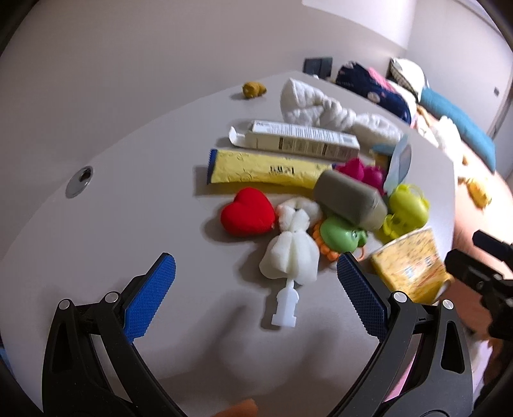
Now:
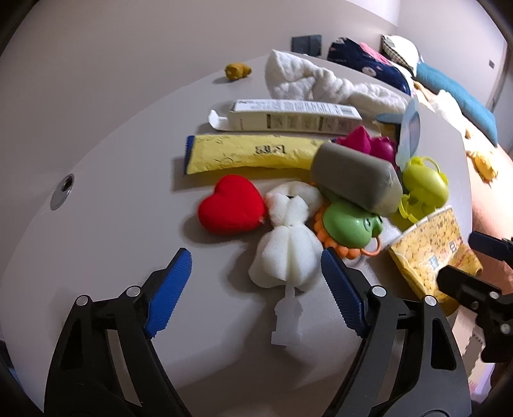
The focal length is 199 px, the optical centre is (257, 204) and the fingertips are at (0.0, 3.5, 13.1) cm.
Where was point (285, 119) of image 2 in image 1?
[295, 143]
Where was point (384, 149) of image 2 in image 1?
[374, 177]
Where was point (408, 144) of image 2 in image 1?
[397, 173]
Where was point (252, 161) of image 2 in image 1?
[267, 178]
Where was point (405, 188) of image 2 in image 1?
[390, 209]
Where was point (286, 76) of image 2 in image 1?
[298, 104]
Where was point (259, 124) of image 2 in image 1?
[272, 145]
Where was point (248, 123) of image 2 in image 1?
[262, 142]
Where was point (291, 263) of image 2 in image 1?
[292, 261]
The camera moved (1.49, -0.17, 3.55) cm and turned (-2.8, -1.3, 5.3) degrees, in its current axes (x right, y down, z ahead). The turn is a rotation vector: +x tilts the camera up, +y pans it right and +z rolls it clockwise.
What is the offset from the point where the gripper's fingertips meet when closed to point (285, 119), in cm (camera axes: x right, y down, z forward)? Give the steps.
Same point in image 1: (295, 143)
Lens distortion: small
With the camera's turn undone = (295, 143) rotated by (2.8, 1.3, -5.3) degrees = (294, 128)
Disparity in x = 294 - 285 = 9 px, too small to triangulate
Depth ≈ 19.5 cm
Right of the camera ≈ 3.0 cm
Down from the camera ≈ -9.0 cm
Offset = (right, down, depth) - fingertips = (3.0, -9.0, 19.5) - (0.0, 3.5, 13.1) = (3.0, -12.5, 6.4) cm
Would the fingertips close on that exact spot? no
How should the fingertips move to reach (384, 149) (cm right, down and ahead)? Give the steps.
Same point in image 1: (374, 177)
Lens distortion: too large to triangulate
Depth ≈ 14.0 cm
Right of the camera ≈ 10.9 cm
Down from the camera ≈ -4.7 cm
Offset = (right, down, depth) - fingertips = (10.9, -4.7, 14.0) - (0.0, 3.5, 13.1) = (10.9, -8.2, 0.9) cm
Would the fingertips close on that exact spot? no
